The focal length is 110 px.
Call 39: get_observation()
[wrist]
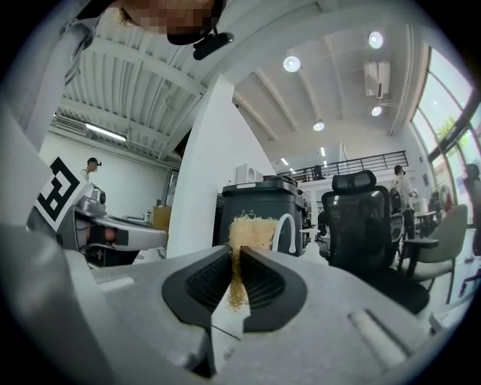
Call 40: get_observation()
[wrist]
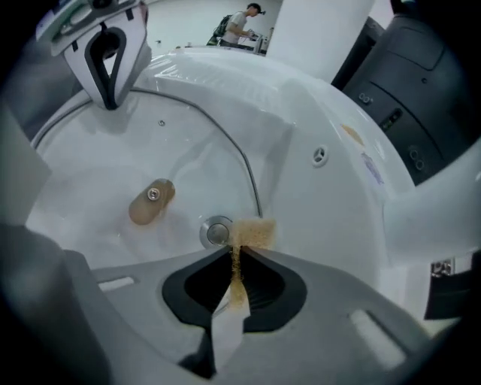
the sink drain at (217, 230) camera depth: 18 centimeters
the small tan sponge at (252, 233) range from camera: 12 centimeters
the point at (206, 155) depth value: 20 centimeters
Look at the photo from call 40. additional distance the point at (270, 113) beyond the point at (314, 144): 5 centimeters
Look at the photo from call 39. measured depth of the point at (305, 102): 375 centimeters
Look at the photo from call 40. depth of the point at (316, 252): 8 centimeters
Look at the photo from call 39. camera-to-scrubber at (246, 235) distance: 12 centimeters
